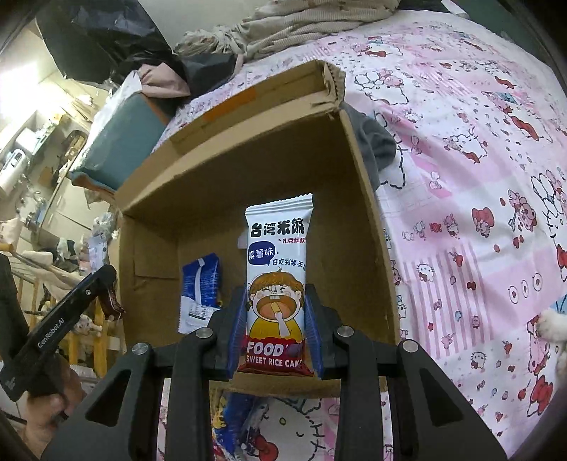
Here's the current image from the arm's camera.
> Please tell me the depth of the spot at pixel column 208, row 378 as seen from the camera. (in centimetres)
Looks like 6.5 centimetres.
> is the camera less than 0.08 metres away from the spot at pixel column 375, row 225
no
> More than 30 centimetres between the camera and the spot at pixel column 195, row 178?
no
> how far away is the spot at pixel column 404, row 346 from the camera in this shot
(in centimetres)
The depth is 6.7 centimetres.
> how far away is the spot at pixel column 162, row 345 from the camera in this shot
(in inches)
Maybe 9.5 inches.
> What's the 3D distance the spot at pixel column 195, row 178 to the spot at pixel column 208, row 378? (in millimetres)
They're about 174 millimetres apart.
